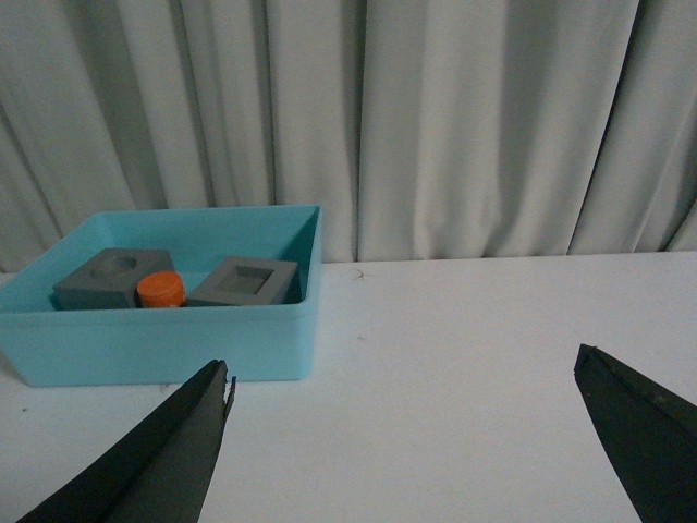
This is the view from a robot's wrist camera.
What's the approach-axis offset to the gray cube at pixel (x=243, y=280) from the fingertips (centimeters)?
Answer:
33.7 centimetres
The gray cube at pixel (x=243, y=280): left or right of the hand?
Answer:
left
